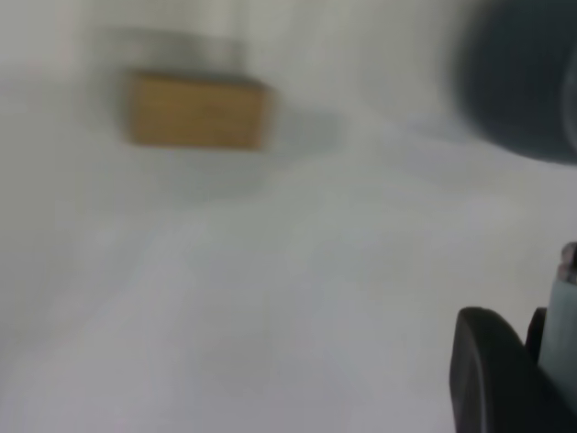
Compute the depth of point (112, 149) in camera coordinates. Measure in centimetres. Use a full sentence. Answer: The distance from the camera to point (112, 149) comes out to 27.2 cm.
Distance from camera: which is greater, point (185, 205) or point (238, 98)? Use a full sentence. Answer: Comparing point (185, 205) with point (238, 98), the object at greater depth is point (185, 205).
how far between point (401, 164) and point (185, 205)
Measure in centimetres. Tell me briefly. Answer: Straight-line distance, point (401, 164) to point (185, 205): 12.3 cm.
How far away from the viewer does point (80, 402) sit? Measure in centimetres. Tell me briefly. Answer: Point (80, 402) lies at roughly 30.8 cm from the camera.
What's the camera depth reading for point (321, 281)? Measure in centimetres. Use a full sentence. Answer: In this image, the depth of point (321, 281) is roughly 32.8 cm.
What is the distance between the camera and point (401, 164)? Measure in centimetres. Use a full sentence. Answer: Relative to the camera, point (401, 164) sits at a depth of 31.9 cm.
How far would I have to move to get from point (112, 149) to point (80, 402) in a straight line? Measure in centimetres. Tell me briefly. Answer: The distance of point (112, 149) from point (80, 402) is about 14.1 cm.
